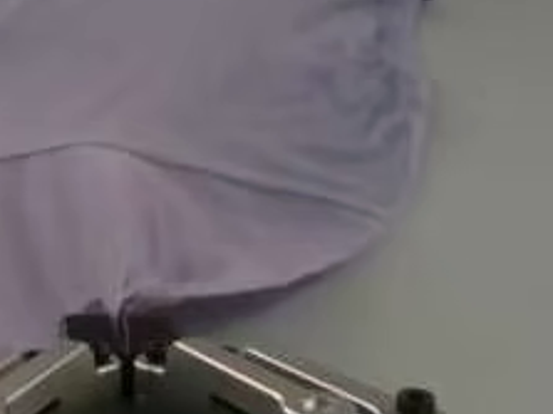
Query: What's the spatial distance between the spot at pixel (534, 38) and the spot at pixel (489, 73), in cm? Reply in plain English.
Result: Approximately 5.7 centimeters.
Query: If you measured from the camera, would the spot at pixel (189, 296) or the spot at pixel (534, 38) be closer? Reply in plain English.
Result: The spot at pixel (189, 296), I think.
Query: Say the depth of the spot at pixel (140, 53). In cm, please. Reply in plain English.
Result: 48.3 centimeters.
